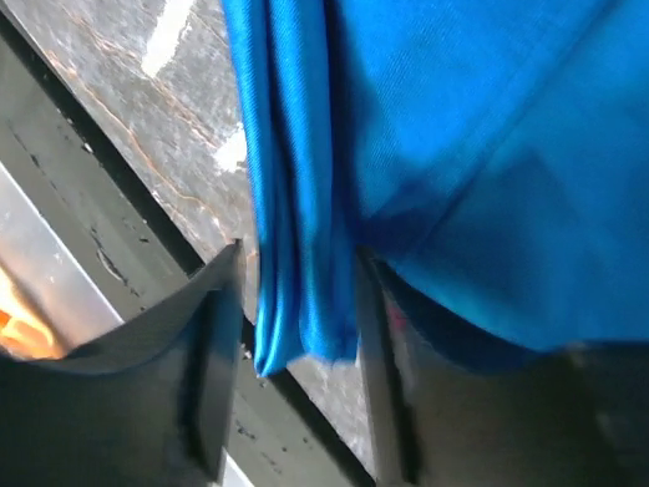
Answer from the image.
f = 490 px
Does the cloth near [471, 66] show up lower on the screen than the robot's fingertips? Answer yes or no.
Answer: No.
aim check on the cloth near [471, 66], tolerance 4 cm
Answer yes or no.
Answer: No.
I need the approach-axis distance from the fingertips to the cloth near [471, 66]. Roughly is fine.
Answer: 1 cm or so.
